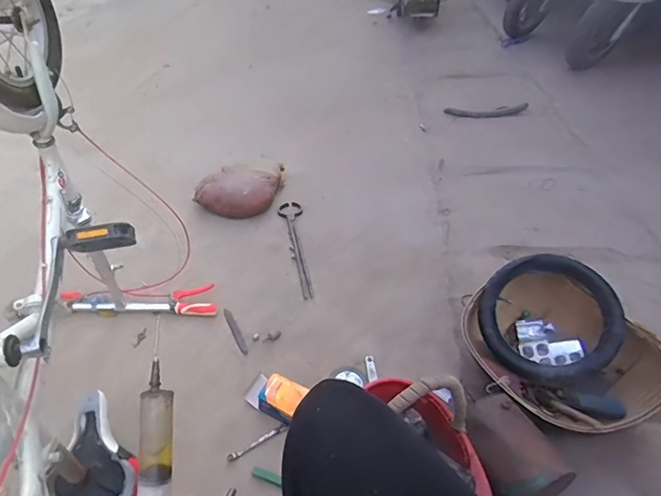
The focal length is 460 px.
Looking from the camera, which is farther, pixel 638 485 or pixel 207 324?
pixel 207 324

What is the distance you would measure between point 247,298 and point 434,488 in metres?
0.869

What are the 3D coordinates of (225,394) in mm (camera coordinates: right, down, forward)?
(-236, 328, 1004)

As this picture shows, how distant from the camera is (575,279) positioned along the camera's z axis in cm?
101.7

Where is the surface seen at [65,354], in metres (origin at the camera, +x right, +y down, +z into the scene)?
(-0.681, 0.274, 1.125)

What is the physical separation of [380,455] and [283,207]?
3.993 feet

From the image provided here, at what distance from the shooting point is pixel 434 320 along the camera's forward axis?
117.8cm

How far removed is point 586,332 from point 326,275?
2.097 feet

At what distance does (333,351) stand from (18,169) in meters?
1.867

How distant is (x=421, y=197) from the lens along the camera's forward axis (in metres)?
1.539

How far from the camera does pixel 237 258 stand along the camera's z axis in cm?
142.3

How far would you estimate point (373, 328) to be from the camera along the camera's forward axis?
1.156 metres

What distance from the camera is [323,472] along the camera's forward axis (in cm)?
47.4

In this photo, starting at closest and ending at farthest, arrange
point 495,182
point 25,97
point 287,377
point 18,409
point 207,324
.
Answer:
point 18,409 < point 25,97 < point 287,377 < point 207,324 < point 495,182

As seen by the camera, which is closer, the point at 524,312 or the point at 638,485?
the point at 638,485

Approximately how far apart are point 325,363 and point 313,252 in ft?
1.290

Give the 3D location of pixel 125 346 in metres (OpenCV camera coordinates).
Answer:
(-0.526, 0.253, 1.134)

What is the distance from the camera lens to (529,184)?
1478 millimetres

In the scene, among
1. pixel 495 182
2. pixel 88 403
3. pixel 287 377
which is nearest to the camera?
pixel 88 403

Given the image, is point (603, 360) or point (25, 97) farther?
point (603, 360)

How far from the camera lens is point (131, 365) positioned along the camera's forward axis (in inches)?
43.37

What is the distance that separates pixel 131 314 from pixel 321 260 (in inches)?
21.64

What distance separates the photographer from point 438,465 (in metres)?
0.503
